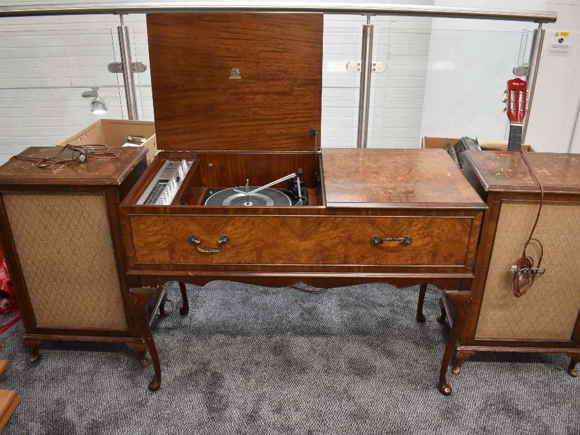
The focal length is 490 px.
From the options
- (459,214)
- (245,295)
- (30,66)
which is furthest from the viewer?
(30,66)

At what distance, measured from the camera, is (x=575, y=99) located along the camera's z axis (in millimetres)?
2752

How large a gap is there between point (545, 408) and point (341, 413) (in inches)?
27.4

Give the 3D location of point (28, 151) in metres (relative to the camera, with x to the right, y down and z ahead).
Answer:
(-0.91, -0.23, 1.73)

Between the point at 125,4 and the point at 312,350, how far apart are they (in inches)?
60.6

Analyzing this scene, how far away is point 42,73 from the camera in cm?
312

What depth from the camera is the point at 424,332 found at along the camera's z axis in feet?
6.69

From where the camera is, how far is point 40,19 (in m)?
3.58

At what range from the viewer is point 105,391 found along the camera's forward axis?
1756 mm

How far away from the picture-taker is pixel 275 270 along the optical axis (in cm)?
153

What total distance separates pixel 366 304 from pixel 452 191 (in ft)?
2.92

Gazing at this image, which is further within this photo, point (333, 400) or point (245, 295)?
point (245, 295)

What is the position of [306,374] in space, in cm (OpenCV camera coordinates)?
(6, 58, 183)

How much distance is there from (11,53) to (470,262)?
2975 mm

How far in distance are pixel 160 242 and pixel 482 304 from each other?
108 centimetres

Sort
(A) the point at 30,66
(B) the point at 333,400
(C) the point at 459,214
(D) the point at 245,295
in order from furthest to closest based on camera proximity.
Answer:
(A) the point at 30,66 > (D) the point at 245,295 > (B) the point at 333,400 > (C) the point at 459,214

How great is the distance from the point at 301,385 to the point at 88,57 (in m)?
2.15

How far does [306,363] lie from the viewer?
1878mm

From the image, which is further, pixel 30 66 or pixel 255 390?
pixel 30 66

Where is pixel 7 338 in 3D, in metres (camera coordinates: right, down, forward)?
(-1.13, 0.49, 1.99)

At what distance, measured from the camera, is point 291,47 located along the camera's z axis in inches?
67.8

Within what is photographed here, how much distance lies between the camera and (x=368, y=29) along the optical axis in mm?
2022
